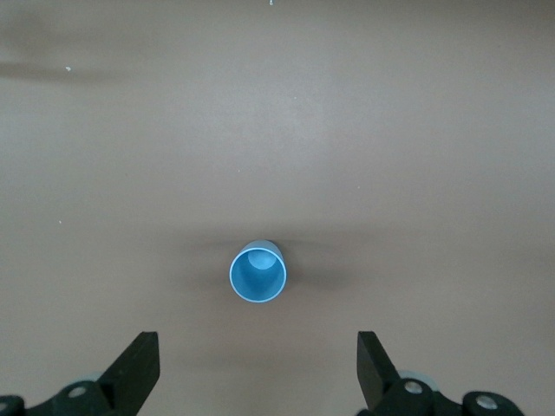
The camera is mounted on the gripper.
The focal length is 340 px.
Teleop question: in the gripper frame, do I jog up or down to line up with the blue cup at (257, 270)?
To aim directly at the blue cup at (257, 270), the end effector must shift, in its own frame, down.

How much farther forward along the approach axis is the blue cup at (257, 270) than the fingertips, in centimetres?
For the fingertips to be even with the blue cup at (257, 270), the arm must advance 39.0 centimetres.

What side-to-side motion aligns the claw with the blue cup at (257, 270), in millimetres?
Relative to the jaws, the side-to-side position of the blue cup at (257, 270) is 29 millimetres to the left.

